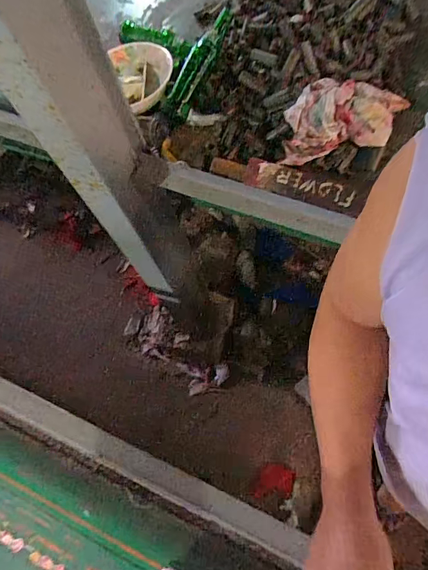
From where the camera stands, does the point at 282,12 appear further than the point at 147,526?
Yes

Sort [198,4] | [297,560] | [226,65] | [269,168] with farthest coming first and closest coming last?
1. [198,4]
2. [226,65]
3. [269,168]
4. [297,560]

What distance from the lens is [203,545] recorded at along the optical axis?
587mm

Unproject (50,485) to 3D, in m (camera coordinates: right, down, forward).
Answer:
(-0.257, 0.317, 0.639)

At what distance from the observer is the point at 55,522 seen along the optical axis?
0.613 metres

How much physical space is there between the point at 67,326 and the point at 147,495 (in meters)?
1.231

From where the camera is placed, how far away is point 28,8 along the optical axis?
0.542 m

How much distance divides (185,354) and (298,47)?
42.58 inches

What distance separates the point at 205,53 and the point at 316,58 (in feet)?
0.700

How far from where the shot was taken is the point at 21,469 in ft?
2.147

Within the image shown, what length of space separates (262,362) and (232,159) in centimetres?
76.3

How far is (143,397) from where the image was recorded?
153.5 cm

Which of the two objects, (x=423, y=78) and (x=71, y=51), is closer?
(x=71, y=51)

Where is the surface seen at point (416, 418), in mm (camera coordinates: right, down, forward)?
(184, 121, 349)

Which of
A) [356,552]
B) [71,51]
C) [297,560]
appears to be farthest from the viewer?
[71,51]

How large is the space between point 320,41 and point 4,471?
0.951 meters

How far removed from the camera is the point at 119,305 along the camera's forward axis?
1.751 m

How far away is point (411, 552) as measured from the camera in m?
0.549

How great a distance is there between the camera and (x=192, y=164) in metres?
0.788

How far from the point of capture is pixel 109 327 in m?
1.740

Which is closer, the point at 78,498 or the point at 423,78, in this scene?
the point at 78,498

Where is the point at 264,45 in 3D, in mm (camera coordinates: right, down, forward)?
(102, -472, 802)

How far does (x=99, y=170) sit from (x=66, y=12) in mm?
218
